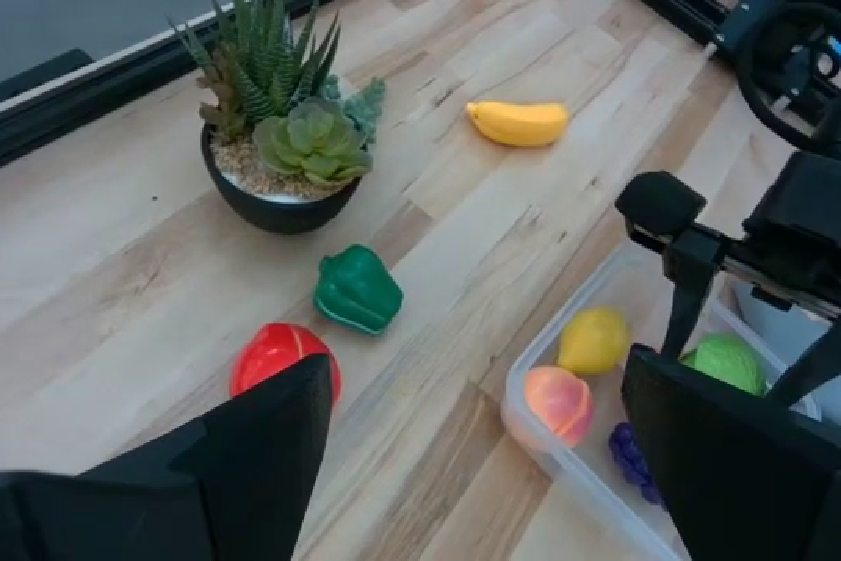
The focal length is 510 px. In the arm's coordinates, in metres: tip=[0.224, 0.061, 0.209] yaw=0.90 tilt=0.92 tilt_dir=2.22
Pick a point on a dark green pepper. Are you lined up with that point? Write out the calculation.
Dark green pepper: pixel (357, 293)
Spot straight below the gripper: (331, 502)
Offset right in the image ≈ 0.000 m
Offset up in the image ≈ 0.113 m
Image right, in the arm's axes = (cos(yaw), sin(yaw)) = (cos(0.90), sin(0.90)) = (0.622, 0.783)
Image up, in the arm's axes = (-sin(yaw), cos(yaw)) = (-0.783, 0.622)
Move = offset right × image right + offset up × image up = 0.000 × (0.622, 0.783) + 0.113 × (-0.783, 0.622) = (-0.088, 0.070) m
Target = tip + move = (0.224, 0.061) + (-0.088, 0.070) = (0.136, 0.131) m
Length of the move = √((-0.088)² + 0.070²) = 0.112 m
Lined up (within 0.02 m)? 0.112 ≥ 0.02, so no
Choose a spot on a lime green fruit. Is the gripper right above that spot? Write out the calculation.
Lime green fruit: pixel (724, 358)
Spot straight below the gripper: (331, 502)
Offset right in the image ≈ 0.193 m
Offset up in the image ≈ 0.066 m
Image right, in the arm's axes = (cos(yaw), sin(yaw)) = (cos(0.90), sin(0.90)) = (0.622, 0.783)
Image up, in the arm's axes = (-sin(yaw), cos(yaw)) = (-0.783, 0.622)
Move = offset right × image right + offset up × image up = 0.193 × (0.622, 0.783) + 0.066 × (-0.783, 0.622) = (0.068, 0.192) m
Target = tip + move = (0.224, 0.061) + (0.068, 0.192) = (0.292, 0.253) m
Length of the move = √(0.068² + 0.192²) = 0.204 m
Lined up (within 0.02 m)? 0.204 ≥ 0.02, so no
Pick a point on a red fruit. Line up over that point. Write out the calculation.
Red fruit: pixel (285, 342)
Spot straight below the gripper: (331, 502)
Offset right in the image ≈ -0.038 m
Offset up in the image ≈ 0.074 m
Image right, in the arm's axes = (cos(yaw), sin(yaw)) = (cos(0.90), sin(0.90)) = (0.622, 0.783)
Image up, in the arm's axes = (-sin(yaw), cos(yaw)) = (-0.783, 0.622)
Move = offset right × image right + offset up × image up = -0.038 × (0.622, 0.783) + 0.074 × (-0.783, 0.622) = (-0.082, 0.016) m
Target = tip + move = (0.224, 0.061) + (-0.082, 0.016) = (0.142, 0.077) m
Length of the move = √((-0.082)² + 0.016²) = 0.084 m
Lined up to begin with (within 0.02 m)? 0.084 ≥ 0.02, so no
